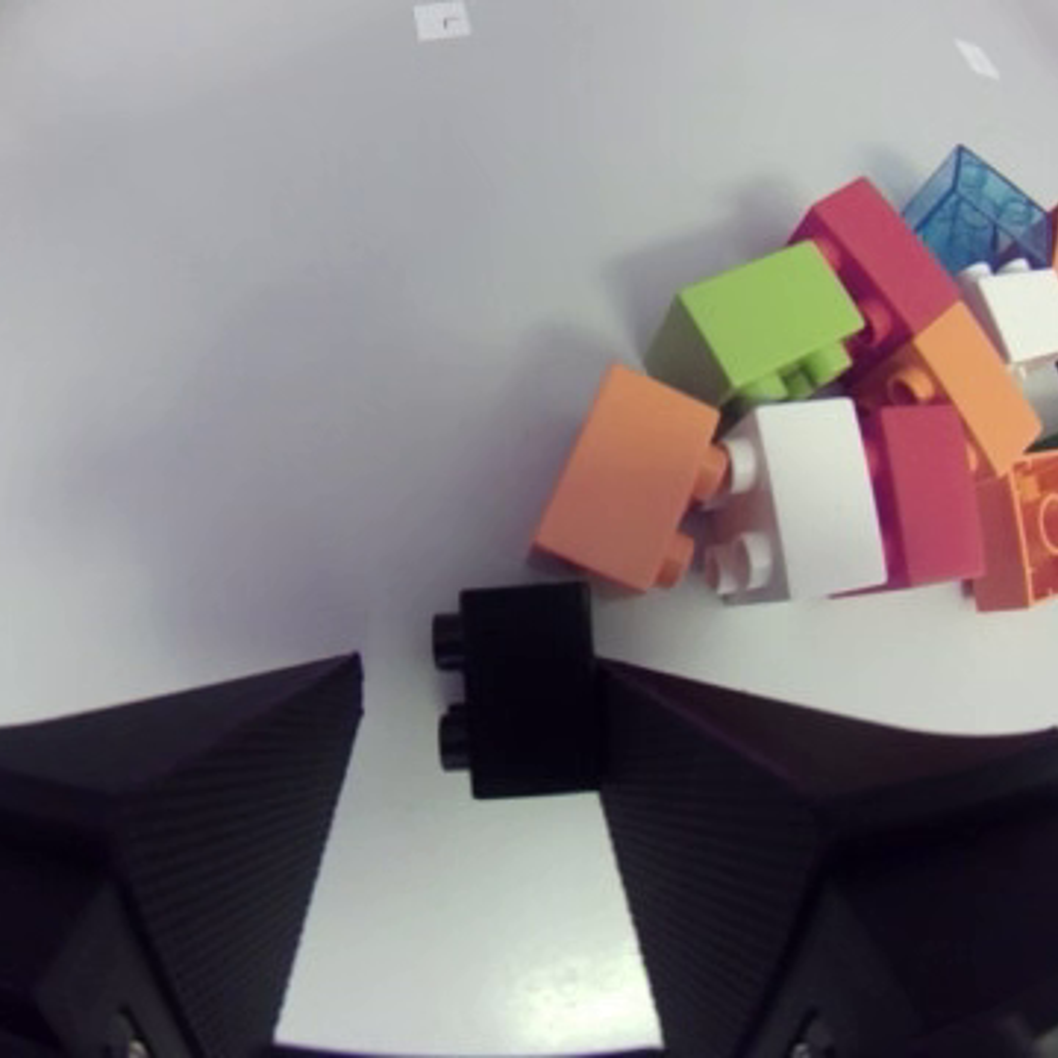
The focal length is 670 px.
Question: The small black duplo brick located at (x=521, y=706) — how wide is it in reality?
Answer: Just about 2.0 centimeters.

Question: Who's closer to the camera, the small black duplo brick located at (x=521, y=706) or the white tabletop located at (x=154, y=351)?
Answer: The small black duplo brick is the nearer one.

